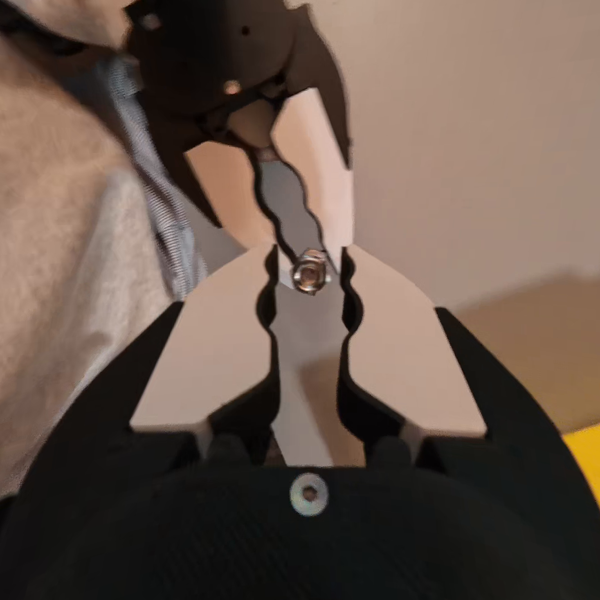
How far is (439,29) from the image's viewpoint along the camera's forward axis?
0.23 metres

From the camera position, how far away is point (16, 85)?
25.5cm

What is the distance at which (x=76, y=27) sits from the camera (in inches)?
8.01

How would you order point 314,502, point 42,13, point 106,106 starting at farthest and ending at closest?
point 106,106 > point 42,13 > point 314,502

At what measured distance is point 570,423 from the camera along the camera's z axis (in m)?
0.30

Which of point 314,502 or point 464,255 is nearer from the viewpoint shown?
point 314,502

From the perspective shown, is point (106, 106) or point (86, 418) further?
point (106, 106)

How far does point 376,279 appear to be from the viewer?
10.5cm

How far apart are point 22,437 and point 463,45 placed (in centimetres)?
40.8

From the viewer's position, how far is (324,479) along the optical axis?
0.183 ft

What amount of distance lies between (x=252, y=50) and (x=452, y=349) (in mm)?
143

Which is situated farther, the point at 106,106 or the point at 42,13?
the point at 106,106

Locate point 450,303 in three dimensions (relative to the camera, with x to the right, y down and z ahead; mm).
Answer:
(132, 0, 284)

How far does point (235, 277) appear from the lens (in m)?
0.11

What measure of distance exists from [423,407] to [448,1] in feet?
1.01

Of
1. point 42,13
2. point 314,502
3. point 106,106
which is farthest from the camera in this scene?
point 106,106

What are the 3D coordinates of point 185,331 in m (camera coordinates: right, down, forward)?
(-0.029, 0.007, 0.087)

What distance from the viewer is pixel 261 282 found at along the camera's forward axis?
104mm

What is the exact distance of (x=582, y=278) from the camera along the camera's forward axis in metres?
0.27

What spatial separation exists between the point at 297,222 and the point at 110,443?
23.5cm

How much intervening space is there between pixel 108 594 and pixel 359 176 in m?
0.27

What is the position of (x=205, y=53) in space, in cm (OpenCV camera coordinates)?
(-4.1, -10.8, 13.4)

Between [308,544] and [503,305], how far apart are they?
0.29 meters
